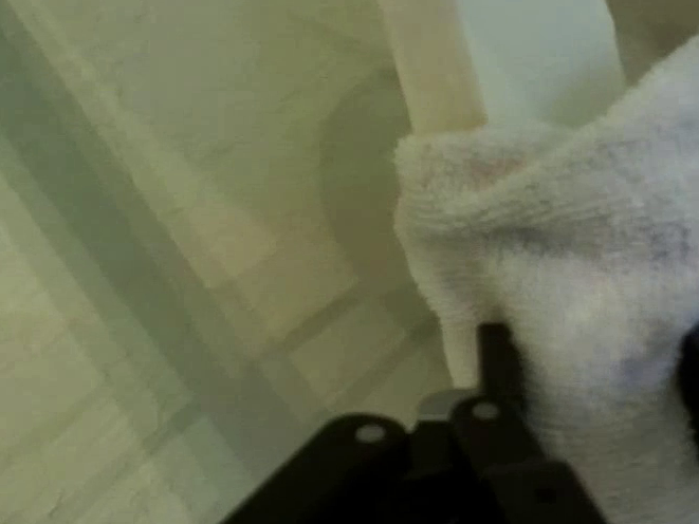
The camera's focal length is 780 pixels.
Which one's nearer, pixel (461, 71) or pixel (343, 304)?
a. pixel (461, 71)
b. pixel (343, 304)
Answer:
a.
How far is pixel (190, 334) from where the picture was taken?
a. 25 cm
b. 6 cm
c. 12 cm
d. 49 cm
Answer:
a.
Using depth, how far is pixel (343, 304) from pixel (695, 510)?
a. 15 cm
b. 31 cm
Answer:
a.
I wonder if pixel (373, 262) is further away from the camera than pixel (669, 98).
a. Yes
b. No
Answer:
a.
